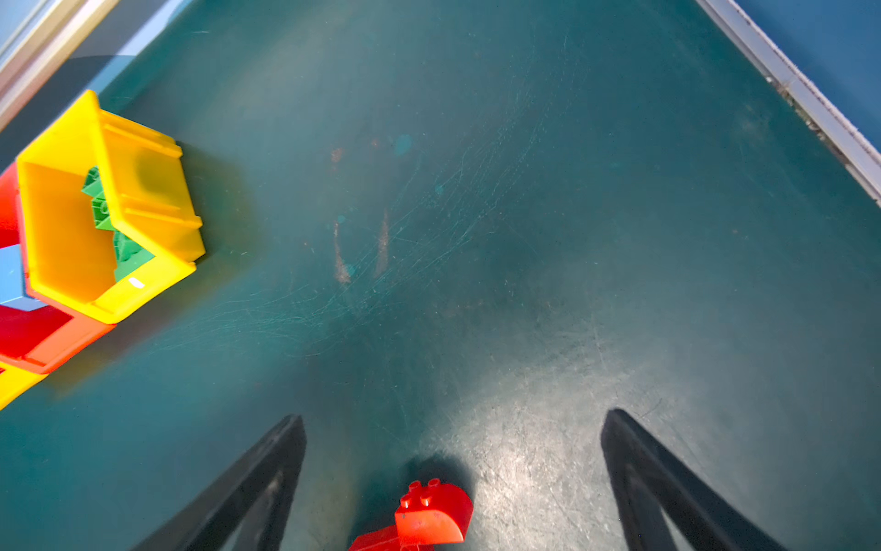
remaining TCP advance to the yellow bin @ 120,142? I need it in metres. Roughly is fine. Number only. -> 0.24
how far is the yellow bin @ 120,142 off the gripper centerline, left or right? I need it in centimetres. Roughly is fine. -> 29 left
